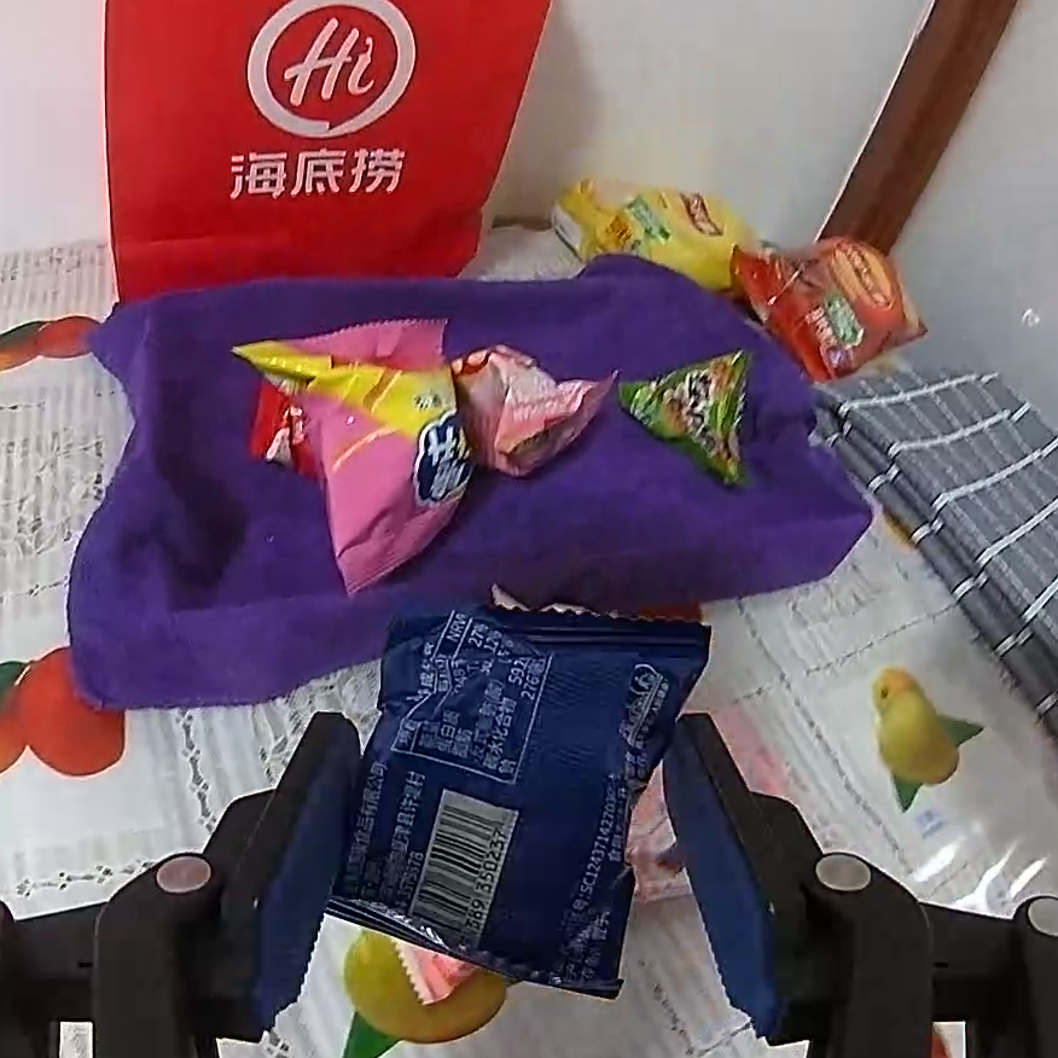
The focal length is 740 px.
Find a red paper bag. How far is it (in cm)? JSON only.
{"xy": [331, 67], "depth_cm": 30.6}
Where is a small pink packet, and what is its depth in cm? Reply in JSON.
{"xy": [524, 417], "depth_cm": 30.5}
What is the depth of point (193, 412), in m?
0.32
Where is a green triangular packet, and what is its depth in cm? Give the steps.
Position in the image: (699, 411)
Edges: (628, 414), (746, 418)
Size in pixels = √((746 − 628)² + (418 − 414)²) = 118 px
Actual size ≈ 6.4 cm
Depth = focal length × actual size ÷ size in pixels = 740 × 6.4 ÷ 118 = 40.1 cm
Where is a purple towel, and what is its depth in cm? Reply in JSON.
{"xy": [234, 574], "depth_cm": 28.2}
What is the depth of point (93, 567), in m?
0.22
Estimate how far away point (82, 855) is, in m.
0.20
